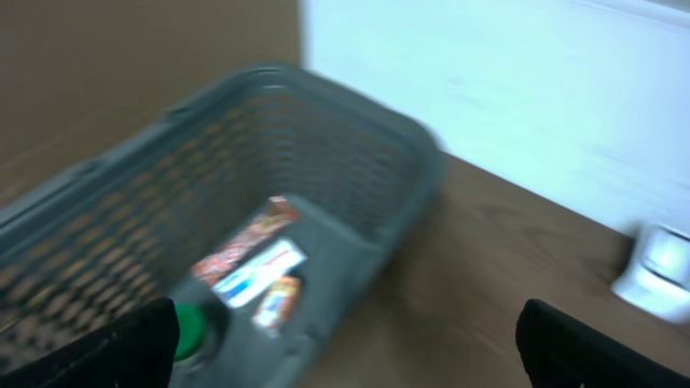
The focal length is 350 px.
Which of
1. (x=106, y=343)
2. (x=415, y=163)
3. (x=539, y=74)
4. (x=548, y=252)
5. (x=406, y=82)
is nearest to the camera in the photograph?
(x=106, y=343)

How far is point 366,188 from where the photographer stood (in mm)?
508

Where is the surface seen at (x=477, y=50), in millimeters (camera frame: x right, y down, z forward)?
(220, -244, 590)

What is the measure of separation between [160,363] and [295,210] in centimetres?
53.2

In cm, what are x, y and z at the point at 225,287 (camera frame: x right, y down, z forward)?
(-17.7, 13.6, 50.8)

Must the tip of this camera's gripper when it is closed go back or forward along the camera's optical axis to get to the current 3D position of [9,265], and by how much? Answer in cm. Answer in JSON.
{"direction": "forward", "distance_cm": 22.6}

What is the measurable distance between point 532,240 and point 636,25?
0.364m

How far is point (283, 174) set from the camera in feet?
1.976

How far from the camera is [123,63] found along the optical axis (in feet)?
1.601

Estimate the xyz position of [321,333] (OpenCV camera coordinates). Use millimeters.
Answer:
(-20, 109, 273)

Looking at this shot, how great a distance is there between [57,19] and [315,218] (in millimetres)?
427

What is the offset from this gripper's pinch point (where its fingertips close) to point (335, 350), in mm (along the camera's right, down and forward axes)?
(-16, 200, 424)

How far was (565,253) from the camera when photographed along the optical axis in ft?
2.069

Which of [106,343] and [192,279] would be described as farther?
[192,279]

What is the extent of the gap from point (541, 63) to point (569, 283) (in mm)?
372

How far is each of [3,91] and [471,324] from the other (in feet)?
2.259

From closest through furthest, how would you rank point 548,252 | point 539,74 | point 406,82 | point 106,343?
point 106,343
point 539,74
point 548,252
point 406,82

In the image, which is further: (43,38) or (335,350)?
(335,350)

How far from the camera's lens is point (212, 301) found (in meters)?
0.520

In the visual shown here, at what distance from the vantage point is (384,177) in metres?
0.466

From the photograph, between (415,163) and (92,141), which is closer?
(415,163)

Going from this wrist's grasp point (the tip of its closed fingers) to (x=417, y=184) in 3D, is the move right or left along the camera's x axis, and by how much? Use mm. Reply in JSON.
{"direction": "right", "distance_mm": 73}

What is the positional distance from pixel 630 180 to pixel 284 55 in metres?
0.700

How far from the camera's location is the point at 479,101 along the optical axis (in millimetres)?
652

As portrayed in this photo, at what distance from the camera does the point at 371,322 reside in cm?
54.5

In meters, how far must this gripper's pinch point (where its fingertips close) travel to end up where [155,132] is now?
0.382

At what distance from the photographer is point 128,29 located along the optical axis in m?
0.473
